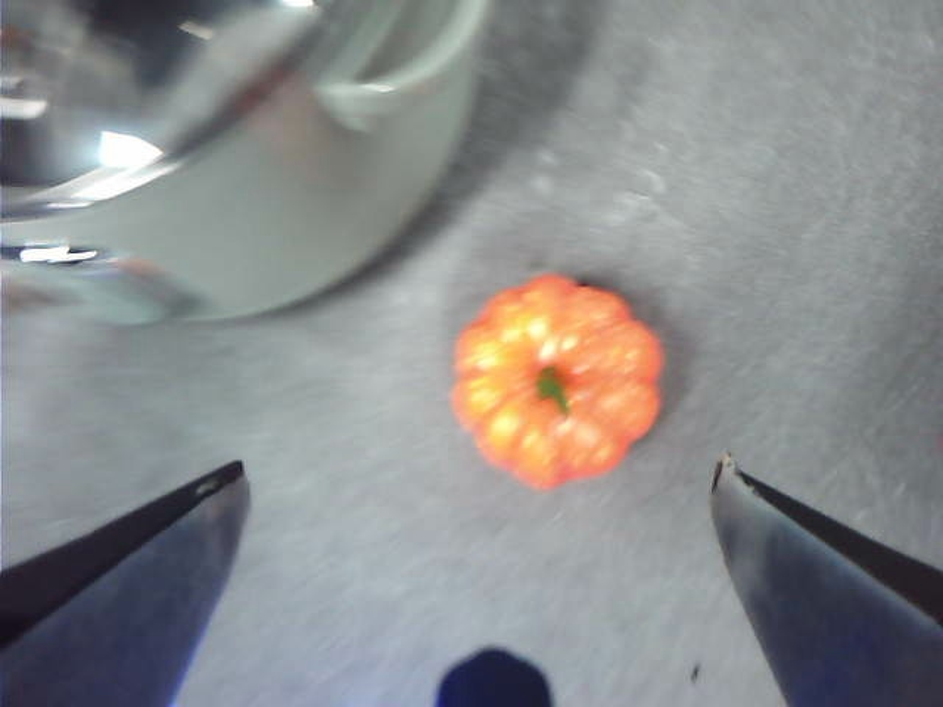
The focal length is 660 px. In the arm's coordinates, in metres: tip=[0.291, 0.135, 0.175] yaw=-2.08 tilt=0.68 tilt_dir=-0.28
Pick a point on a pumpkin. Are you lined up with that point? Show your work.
Pumpkin: pixel (559, 377)
Where the gripper would land if it went straight down: (546, 516)
Offset right in the image: about 0.010 m
Offset up in the image: about 0.048 m
Image right, in the arm's axes = (cos(yaw), sin(yaw)) = (cos(-2.08), sin(-2.08)) = (-0.487, -0.873)
Image up, in the arm's axes = (-sin(yaw), cos(yaw)) = (0.873, -0.487)
Move = offset right * image right + offset up * image up = 0.010 * (-0.487, -0.873) + 0.048 * (0.873, -0.487) = (0.037, -0.032) m
Target = tip + move = (0.291, 0.135) + (0.037, -0.032) = (0.328, 0.103) m
Length of the move = sqrt(0.037^2 + (-0.032)^2) = 0.049 m
Lined up (within 0.02 m)? 0.049 >= 0.02, so no
